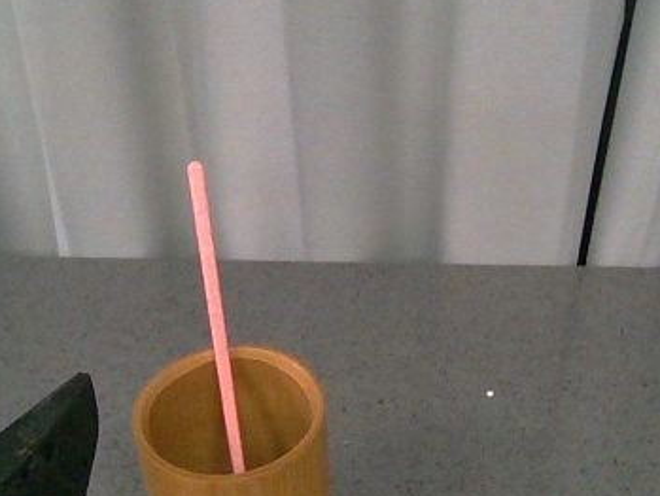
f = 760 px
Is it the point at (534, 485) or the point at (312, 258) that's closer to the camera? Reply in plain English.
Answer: That's the point at (534, 485).
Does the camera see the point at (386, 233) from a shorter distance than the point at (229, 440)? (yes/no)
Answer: no
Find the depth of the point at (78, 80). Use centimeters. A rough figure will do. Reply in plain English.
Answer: Close to 58 cm.
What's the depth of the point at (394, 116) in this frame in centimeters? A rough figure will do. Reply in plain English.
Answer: Maybe 61 cm.
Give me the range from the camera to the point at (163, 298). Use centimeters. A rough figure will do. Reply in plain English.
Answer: About 62 cm.
